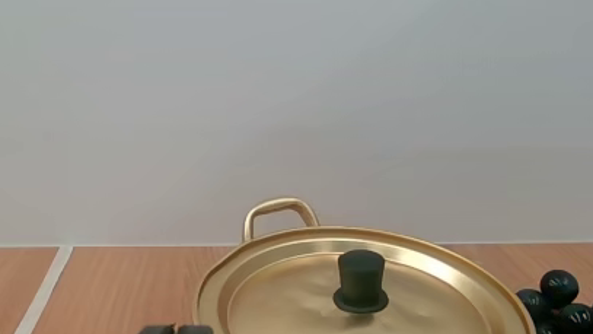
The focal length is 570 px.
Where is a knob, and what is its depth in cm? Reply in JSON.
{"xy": [362, 295], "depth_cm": 28.3}
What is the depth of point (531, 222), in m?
0.497
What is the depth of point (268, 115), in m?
0.457
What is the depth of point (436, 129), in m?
0.461
